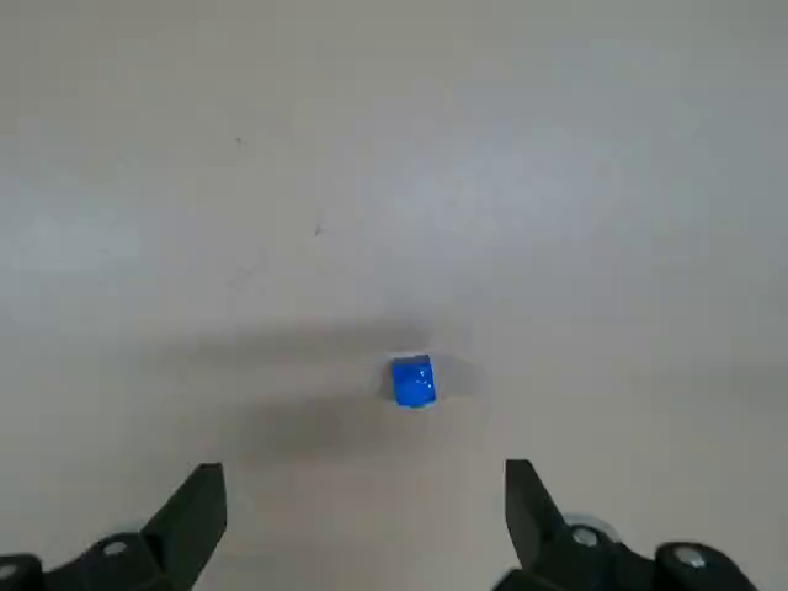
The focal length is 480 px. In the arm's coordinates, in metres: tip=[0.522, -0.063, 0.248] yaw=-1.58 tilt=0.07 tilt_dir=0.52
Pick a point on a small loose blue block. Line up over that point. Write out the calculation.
Small loose blue block: pixel (414, 382)
Spot straight below the gripper: (397, 347)
Gap right in the picture ~ 0.014 m
Gap up in the picture ~ -0.020 m
Picture right, in the arm's axes = (cos(yaw), sin(yaw)) = (cos(-1.58), sin(-1.58)) = (-0.009, -1.000)
Picture up, in the arm's axes = (-sin(yaw), cos(yaw)) = (1.000, -0.009)
Move = gap right * picture right + gap up * picture up = 0.014 * (-0.009, -1.000) + (-0.020) * (1.000, -0.009) = (-0.020, -0.014) m
Goal = tip + move = (0.522, -0.063) + (-0.020, -0.014) = (0.502, -0.077) m
Distance to move = sqrt((-0.020)**2 + (-0.014)**2) = 0.024 m
Lined up before moving (within 0.02 m)? 0.024 >= 0.02, so no
